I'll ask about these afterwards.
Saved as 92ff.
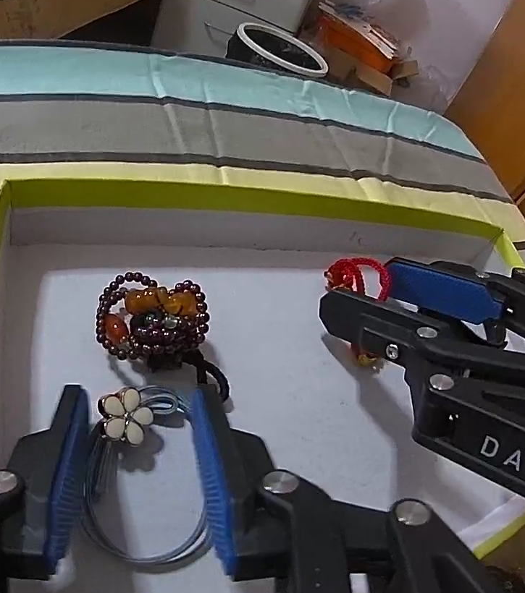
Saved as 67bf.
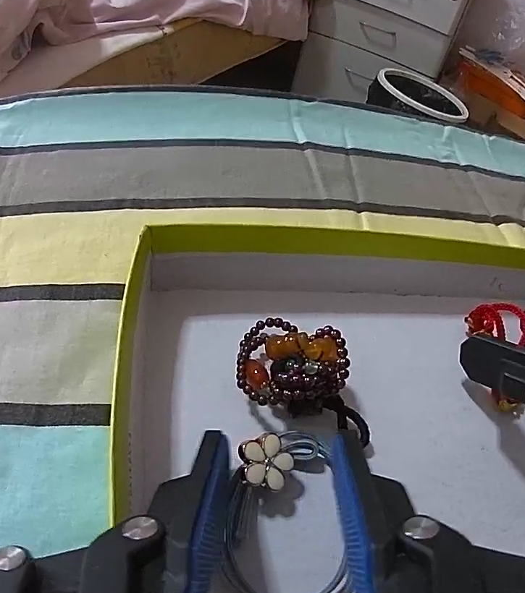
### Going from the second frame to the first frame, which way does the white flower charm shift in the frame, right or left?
left

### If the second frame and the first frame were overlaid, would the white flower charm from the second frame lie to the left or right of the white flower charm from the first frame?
right

